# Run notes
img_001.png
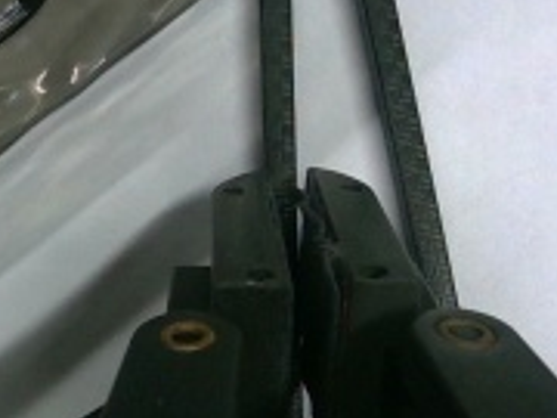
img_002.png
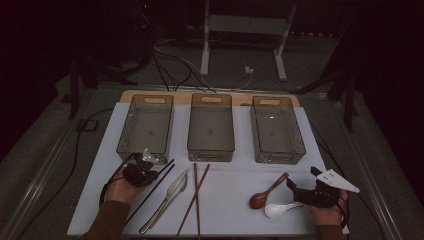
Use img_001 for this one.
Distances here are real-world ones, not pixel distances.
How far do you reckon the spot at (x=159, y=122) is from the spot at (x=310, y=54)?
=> 0.029 m
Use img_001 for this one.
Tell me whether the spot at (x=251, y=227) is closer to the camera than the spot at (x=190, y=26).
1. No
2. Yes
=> 2
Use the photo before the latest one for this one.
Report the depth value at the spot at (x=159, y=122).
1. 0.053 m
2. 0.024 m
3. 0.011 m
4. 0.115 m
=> 4
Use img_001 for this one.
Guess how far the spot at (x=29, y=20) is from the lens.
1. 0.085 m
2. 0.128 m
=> 1
